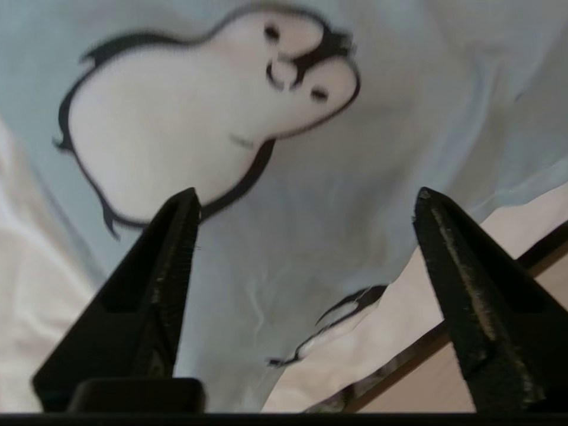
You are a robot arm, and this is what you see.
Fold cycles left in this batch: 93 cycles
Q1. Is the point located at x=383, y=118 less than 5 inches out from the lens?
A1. No.

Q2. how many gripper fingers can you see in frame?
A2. Two

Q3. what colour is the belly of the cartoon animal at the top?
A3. White

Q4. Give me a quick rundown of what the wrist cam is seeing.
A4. The camera is looking at soft, wrinkled fabric printed with cartoon penguins, one fully in view and another only partly showing. Dark gripper fingers come in from the lower left and lower right. There's paler material at the left and lower right, plus a dark strip running diagonally at the lower right.

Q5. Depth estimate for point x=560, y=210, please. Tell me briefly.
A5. About 11.5 inches.

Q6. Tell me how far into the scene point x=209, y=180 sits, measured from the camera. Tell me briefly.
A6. Roughly 9.9 inches from the viewpoint.

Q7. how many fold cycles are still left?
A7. 93 cycles

